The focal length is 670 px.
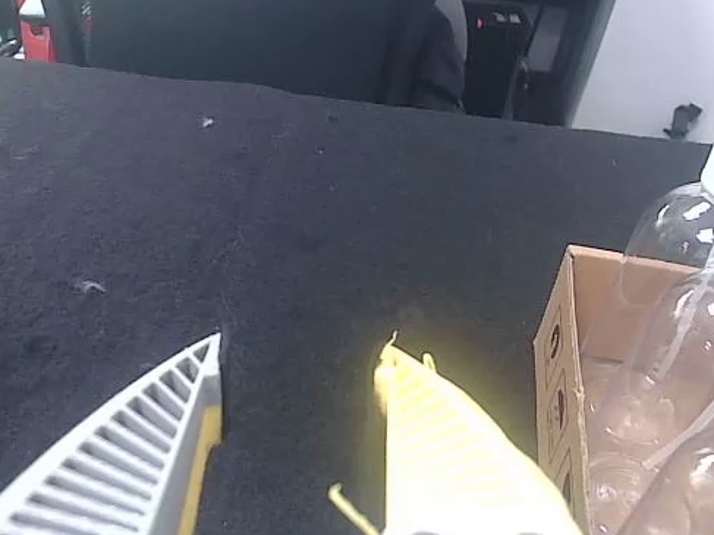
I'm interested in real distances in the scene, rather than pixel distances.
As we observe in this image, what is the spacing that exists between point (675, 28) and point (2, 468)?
64.32 inches

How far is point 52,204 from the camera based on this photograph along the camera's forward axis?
0.35m

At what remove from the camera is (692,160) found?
465mm

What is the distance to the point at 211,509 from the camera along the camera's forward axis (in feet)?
0.77

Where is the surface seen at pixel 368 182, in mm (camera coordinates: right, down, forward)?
(7, -51, 401)

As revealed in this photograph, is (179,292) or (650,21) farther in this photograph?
(650,21)

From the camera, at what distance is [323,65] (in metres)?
0.70

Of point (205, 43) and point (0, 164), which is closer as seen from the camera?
point (0, 164)

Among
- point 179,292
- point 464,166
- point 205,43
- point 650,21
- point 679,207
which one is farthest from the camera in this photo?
point 650,21

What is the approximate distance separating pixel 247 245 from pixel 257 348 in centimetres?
7.1

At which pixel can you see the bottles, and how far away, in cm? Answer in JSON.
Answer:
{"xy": [688, 329], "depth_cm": 20.8}

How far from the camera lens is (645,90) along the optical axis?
1611 millimetres

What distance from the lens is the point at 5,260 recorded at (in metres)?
0.31

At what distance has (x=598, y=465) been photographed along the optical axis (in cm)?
25.6

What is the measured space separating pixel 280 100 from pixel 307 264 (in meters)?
0.18

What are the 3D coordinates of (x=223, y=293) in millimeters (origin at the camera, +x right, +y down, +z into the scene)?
(-64, 13, 315)

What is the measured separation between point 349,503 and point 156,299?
129 millimetres

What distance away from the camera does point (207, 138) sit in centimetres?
42.0
